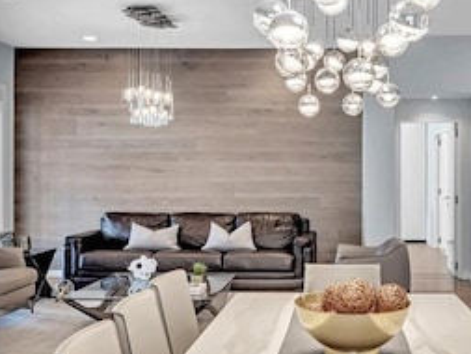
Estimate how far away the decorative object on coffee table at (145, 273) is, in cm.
527.7
